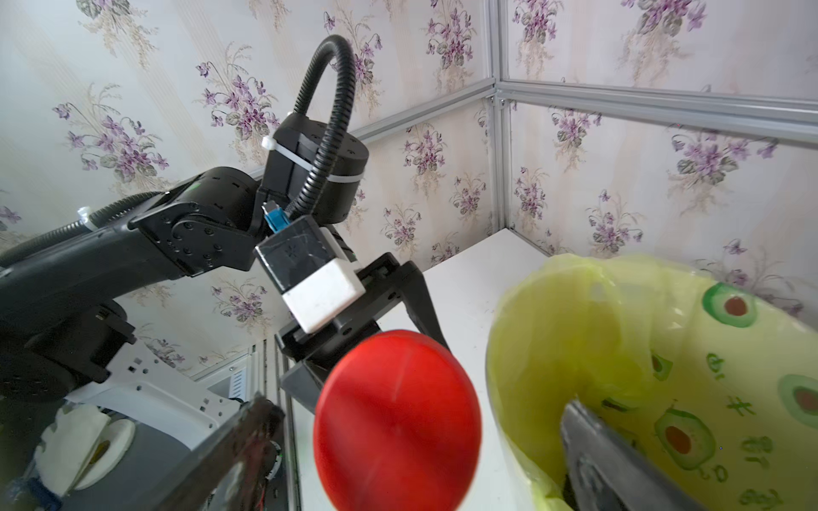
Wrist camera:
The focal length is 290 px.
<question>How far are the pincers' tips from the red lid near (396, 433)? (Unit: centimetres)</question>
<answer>1.5 centimetres</answer>
